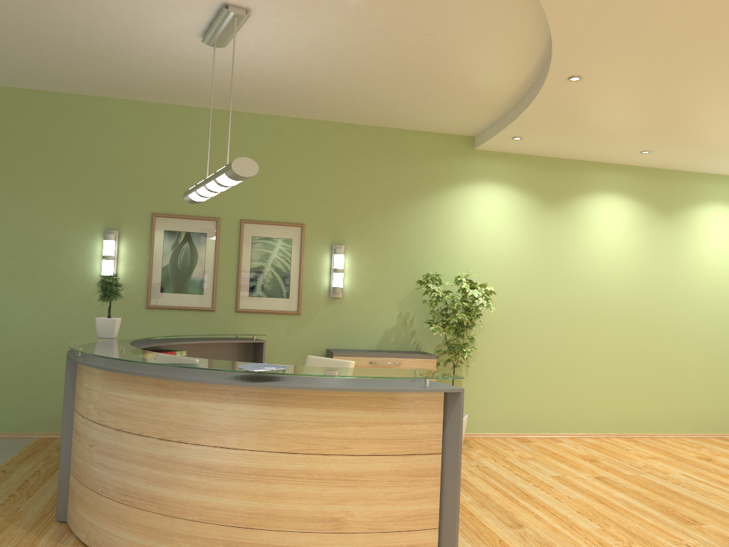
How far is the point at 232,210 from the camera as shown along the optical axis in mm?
6785

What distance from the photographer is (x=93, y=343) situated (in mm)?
4318

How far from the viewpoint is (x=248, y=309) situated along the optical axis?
6.77 meters

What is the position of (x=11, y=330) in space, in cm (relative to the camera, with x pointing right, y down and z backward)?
(-351, 56, -629)

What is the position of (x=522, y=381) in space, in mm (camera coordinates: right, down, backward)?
(1857, 1270, -7433)

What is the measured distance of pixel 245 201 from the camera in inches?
268

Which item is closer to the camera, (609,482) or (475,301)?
(609,482)

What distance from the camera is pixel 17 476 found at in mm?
4991

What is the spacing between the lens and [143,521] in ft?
11.1

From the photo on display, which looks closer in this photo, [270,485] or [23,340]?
[270,485]

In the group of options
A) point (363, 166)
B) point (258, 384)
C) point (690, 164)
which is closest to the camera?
point (258, 384)

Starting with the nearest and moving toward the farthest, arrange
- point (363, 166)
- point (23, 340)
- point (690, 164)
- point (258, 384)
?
point (258, 384) → point (23, 340) → point (363, 166) → point (690, 164)

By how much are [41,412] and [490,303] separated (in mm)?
4750

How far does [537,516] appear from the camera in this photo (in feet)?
15.1

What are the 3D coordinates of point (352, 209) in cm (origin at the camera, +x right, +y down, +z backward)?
(-13, -71, -707)

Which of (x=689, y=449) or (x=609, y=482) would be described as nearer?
(x=609, y=482)

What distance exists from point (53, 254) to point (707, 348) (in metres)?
7.75

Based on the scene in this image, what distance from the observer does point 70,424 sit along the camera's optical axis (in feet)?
13.4

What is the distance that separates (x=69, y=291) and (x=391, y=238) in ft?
11.3

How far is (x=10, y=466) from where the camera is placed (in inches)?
207

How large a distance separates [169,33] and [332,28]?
128cm

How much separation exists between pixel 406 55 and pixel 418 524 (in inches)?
140

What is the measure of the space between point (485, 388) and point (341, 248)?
235 centimetres
